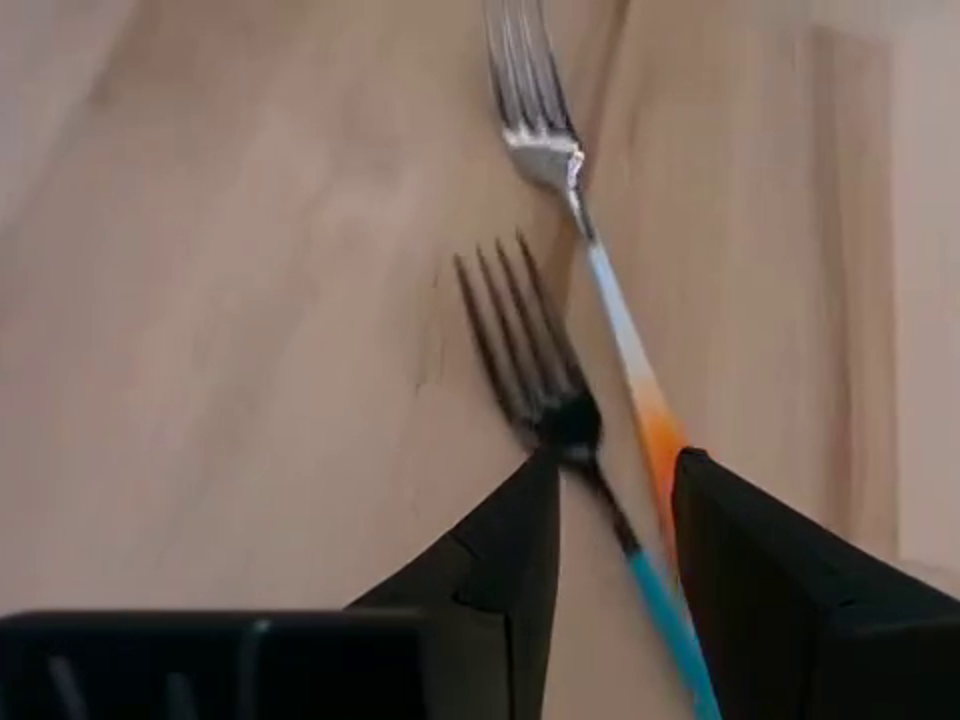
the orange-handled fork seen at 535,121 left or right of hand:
left
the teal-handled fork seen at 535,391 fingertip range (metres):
0.056
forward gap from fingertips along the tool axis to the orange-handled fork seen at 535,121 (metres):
0.107
